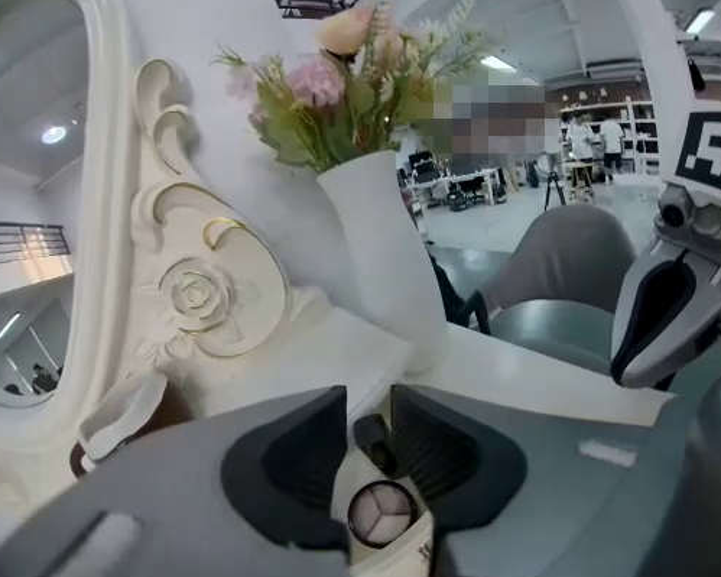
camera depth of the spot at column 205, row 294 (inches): 7
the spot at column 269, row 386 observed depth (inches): 7
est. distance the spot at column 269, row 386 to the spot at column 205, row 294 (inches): 4
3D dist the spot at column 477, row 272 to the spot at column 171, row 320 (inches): 101
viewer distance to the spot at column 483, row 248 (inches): 107
